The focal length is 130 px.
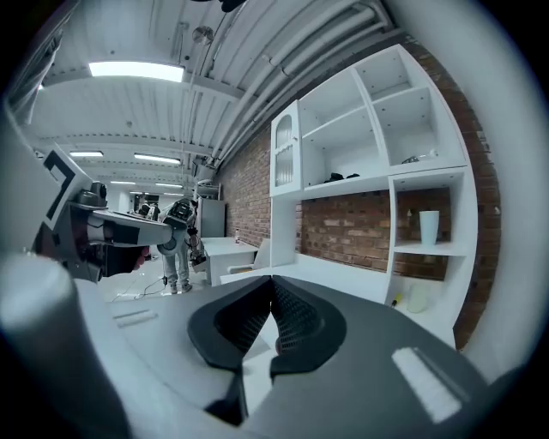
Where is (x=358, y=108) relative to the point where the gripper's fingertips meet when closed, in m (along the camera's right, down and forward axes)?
(0.393, -0.522, 0.306)

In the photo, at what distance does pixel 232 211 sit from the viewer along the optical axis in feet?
8.207

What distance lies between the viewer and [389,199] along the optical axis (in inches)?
22.14

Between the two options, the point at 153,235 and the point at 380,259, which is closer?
the point at 153,235

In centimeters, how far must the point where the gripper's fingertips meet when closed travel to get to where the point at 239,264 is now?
140.1

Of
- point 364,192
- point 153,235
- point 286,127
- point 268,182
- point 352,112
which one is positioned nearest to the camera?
point 153,235

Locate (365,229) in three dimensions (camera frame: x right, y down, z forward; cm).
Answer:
(55.8, 9.3, 66.9)

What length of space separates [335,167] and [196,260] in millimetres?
2366

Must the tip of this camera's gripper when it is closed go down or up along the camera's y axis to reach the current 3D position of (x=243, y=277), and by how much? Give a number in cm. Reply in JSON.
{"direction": "down", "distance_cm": 32.7}

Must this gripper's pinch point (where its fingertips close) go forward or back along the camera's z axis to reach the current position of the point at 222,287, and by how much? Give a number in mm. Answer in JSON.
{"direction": "back", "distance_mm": 23}

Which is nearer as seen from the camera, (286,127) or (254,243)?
(286,127)

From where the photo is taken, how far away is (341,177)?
65.3cm

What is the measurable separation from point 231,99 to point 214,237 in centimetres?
247.9

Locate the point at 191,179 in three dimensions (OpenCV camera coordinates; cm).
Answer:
(-308.0, -131.3, 441.1)

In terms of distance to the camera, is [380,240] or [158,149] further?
[158,149]

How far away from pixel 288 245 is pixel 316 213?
0.332m

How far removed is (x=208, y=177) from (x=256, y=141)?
2.795 metres

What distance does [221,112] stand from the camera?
1891 millimetres

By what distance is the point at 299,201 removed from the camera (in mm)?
1118

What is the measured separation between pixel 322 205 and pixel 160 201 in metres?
5.474

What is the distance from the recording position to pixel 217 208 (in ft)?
8.729

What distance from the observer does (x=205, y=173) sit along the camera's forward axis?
3733mm

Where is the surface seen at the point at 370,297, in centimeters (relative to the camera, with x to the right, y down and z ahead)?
(43.6, 37.5, 43.3)

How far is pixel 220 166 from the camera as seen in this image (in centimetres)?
358.3

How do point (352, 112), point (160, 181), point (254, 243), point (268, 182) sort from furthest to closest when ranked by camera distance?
point (160, 181), point (254, 243), point (268, 182), point (352, 112)

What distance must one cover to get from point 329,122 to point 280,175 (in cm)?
43.4

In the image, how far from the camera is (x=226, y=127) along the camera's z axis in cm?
178.6
